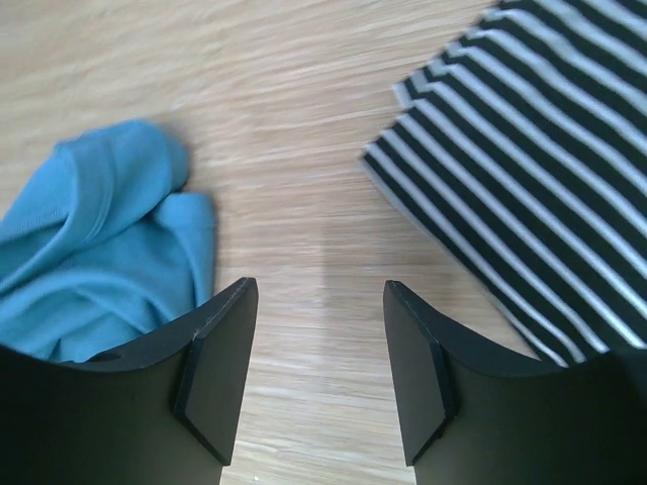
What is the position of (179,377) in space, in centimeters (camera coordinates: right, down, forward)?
(-2.7, 2.5, 7.2)

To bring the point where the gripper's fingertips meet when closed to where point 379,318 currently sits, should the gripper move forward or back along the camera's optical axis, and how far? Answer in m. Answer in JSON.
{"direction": "forward", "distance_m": 0.051}

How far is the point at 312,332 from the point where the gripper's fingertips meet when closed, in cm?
7.2

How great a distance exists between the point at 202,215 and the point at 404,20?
0.491 ft

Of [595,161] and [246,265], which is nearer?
[595,161]

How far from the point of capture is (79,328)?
0.236 metres

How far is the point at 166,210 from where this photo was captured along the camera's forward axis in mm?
229

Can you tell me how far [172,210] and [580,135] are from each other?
0.660ft

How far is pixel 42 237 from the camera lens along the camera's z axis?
23.7cm

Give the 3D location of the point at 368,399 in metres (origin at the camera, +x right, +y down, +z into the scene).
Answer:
(0.022, 0.080, 0.202)

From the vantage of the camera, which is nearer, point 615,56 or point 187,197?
point 615,56

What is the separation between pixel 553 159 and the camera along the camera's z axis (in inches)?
5.80

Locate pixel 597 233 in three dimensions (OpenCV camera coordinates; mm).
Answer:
(99, -3, 141)

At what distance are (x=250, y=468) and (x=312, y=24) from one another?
0.833ft

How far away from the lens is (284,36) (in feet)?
0.734

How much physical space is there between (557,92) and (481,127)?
0.029 meters

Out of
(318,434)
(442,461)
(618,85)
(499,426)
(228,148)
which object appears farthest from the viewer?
(228,148)

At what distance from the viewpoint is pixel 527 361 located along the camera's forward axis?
0.245 feet

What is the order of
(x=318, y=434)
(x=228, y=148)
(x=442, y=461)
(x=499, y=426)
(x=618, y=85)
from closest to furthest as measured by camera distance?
(x=499, y=426) → (x=442, y=461) → (x=618, y=85) → (x=318, y=434) → (x=228, y=148)

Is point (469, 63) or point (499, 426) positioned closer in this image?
point (499, 426)

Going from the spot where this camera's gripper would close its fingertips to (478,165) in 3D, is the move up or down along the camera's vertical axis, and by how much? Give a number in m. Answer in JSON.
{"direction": "up", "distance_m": 0.049}

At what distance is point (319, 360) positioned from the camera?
212 mm

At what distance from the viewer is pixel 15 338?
9.22 inches

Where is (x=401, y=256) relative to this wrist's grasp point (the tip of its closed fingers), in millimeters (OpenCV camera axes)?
(41, -11, 47)

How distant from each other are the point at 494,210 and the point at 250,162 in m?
0.138

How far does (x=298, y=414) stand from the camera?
216 millimetres

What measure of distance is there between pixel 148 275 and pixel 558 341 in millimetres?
202
